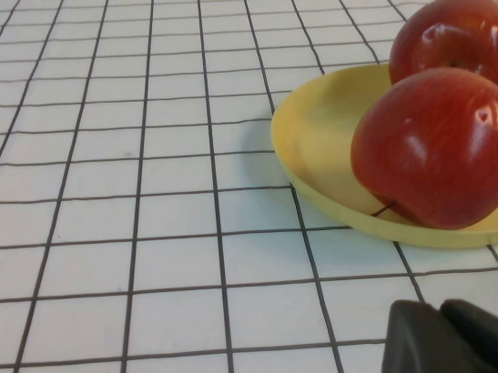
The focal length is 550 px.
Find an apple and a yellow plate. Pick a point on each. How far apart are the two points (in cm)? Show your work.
Apple: pixel (432, 146), depth ≈ 24.7 cm
Yellow plate: pixel (315, 122), depth ≈ 37.5 cm
Offset across the image ≈ 4.6 cm
Depth offset = 37.5 - 24.7 = 12.8 cm
Distance = sqrt(offset across the image^2 + depth offset^2) = sqrt(4.6^2 + 12.8^2) = 13.6 cm
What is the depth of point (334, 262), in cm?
28.3
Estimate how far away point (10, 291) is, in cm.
27.7
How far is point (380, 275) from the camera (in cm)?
27.5
